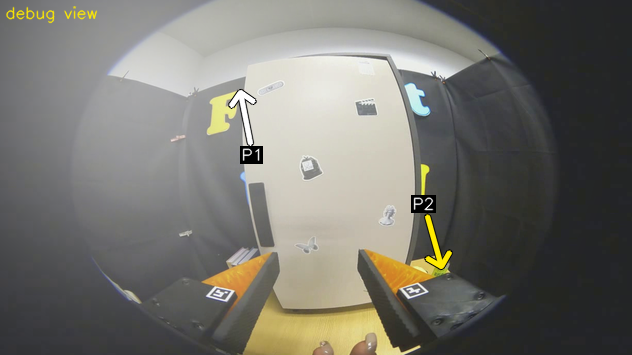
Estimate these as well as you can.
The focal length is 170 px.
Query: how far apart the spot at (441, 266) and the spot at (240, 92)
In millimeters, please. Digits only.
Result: 1386
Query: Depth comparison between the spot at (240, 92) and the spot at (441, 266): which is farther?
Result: spot at (240, 92)
